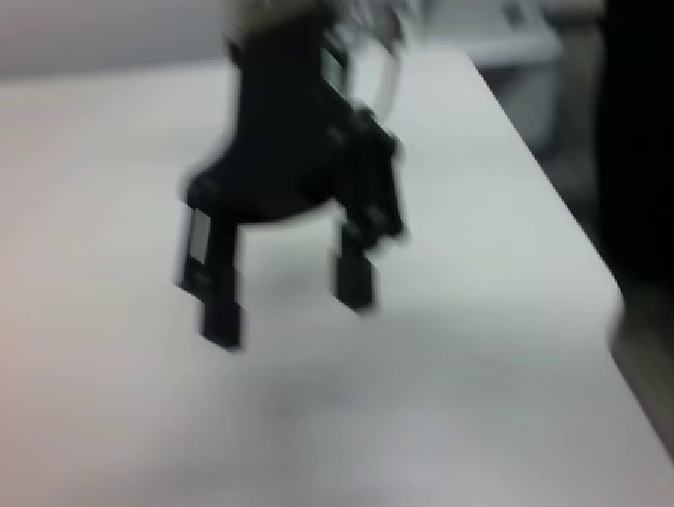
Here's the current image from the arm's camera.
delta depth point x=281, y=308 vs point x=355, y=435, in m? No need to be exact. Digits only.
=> 0.10
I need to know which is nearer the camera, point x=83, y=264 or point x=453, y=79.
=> point x=83, y=264
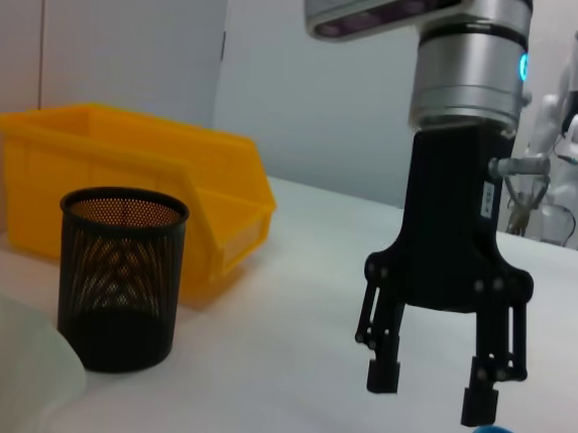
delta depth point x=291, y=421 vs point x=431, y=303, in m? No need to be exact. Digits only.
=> 0.07
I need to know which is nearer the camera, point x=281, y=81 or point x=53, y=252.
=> point x=53, y=252
